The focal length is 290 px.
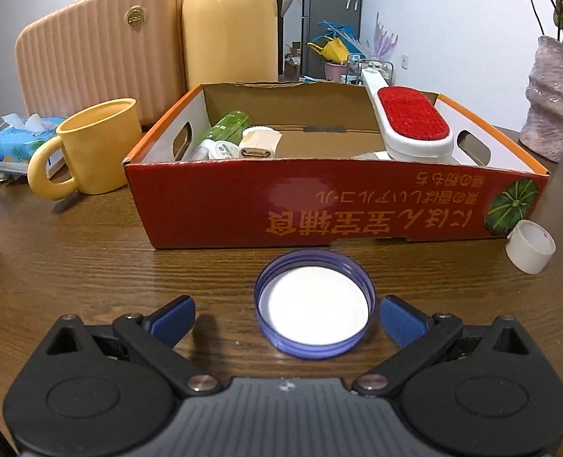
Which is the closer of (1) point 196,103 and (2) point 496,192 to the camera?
(2) point 496,192

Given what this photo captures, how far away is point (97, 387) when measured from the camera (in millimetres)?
50

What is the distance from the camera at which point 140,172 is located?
0.16 m

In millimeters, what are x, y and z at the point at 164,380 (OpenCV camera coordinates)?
(-28, 36, 58)

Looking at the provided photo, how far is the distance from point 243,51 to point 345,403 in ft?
1.30

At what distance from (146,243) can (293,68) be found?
353.3 cm

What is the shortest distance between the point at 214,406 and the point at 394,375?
44 mm

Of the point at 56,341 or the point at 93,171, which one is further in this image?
the point at 93,171

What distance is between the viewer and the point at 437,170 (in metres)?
0.16

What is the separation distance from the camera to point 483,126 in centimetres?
25.2

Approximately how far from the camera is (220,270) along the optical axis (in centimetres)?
18.9

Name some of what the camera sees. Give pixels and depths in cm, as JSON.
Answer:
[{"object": "tabletop", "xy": [94, 247], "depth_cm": 20.3}, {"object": "white cap", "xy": [529, 247], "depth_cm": 16.9}, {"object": "red box", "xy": [328, 208], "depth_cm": 18.0}, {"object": "yellow mug", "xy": [91, 149], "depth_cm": 23.0}, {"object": "suitcase", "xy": [94, 52], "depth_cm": 29.6}, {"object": "upturned purple lid", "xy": [316, 302], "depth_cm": 16.3}]

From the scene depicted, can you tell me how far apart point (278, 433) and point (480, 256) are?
21.9 cm

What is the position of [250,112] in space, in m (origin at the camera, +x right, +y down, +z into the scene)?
(-0.040, -0.149, 0.354)

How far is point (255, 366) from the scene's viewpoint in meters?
0.14

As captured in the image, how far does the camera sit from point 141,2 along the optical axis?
26.3 cm

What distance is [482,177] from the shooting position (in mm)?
164

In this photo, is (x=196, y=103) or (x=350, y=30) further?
(x=350, y=30)
